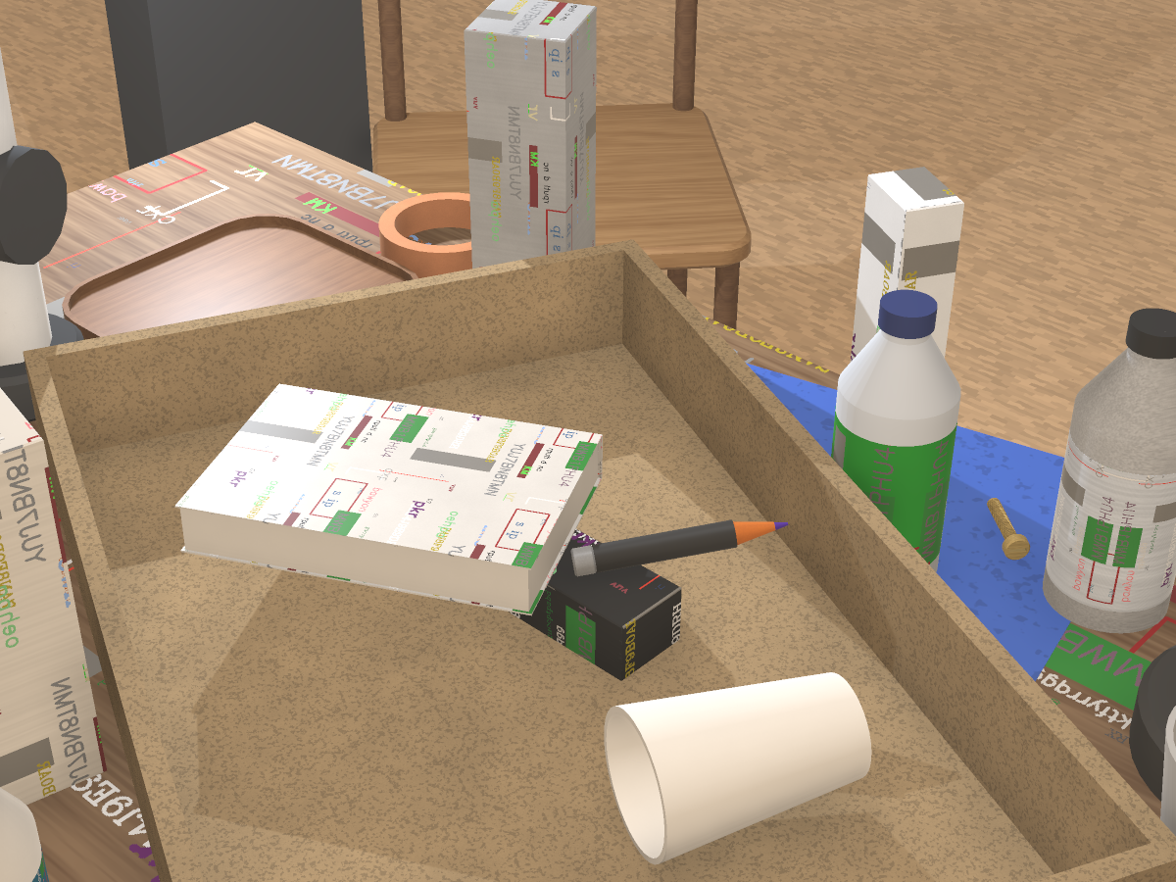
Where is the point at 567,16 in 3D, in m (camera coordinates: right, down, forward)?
(-0.013, -0.278, 1.207)

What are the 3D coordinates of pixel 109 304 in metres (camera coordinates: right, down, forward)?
(-0.340, -0.097, 1.307)

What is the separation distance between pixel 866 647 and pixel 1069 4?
3.382 metres

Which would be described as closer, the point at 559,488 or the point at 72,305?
the point at 559,488

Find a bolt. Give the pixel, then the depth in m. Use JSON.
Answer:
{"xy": [1012, 540], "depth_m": 1.057}

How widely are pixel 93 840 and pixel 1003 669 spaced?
44.0 centimetres

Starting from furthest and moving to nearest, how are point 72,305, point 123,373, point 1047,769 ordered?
point 72,305 → point 123,373 → point 1047,769

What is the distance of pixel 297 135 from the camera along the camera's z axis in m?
2.286

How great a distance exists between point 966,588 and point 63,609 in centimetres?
49.5

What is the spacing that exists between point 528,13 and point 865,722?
566mm

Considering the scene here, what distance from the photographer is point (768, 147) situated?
3.436m

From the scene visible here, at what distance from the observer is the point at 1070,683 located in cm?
97.6

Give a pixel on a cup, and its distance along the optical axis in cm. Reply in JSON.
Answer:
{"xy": [730, 758], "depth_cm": 83.4}

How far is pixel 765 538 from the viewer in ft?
3.533

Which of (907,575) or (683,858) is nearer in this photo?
(683,858)

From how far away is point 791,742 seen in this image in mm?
847

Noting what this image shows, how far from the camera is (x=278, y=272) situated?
1346 millimetres

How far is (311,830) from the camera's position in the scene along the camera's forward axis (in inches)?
34.67

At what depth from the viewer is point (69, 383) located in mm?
1121
